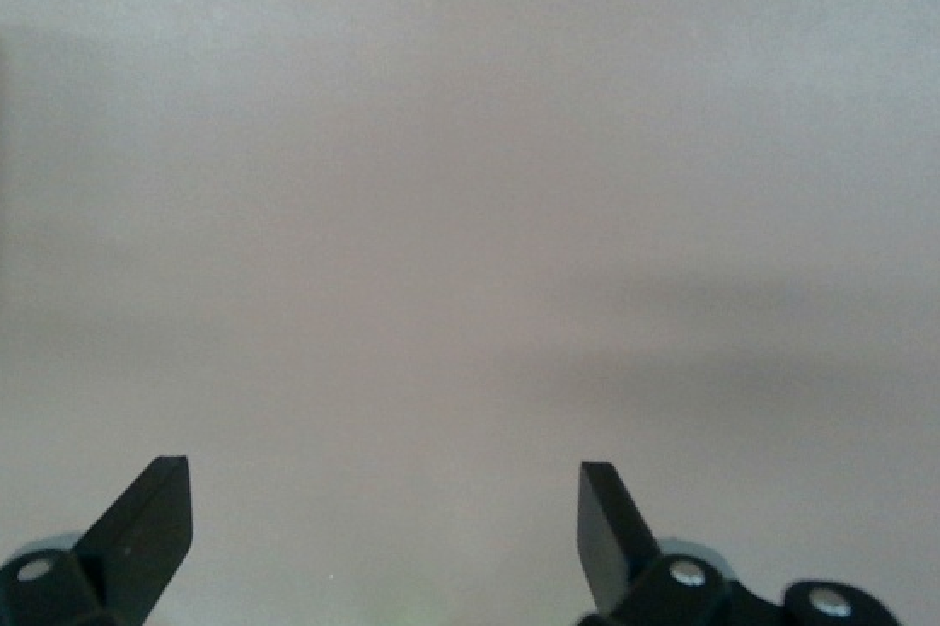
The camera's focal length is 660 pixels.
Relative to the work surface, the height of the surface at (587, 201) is 0.000 m.
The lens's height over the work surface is 0.563 m.
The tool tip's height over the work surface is 0.414 m.
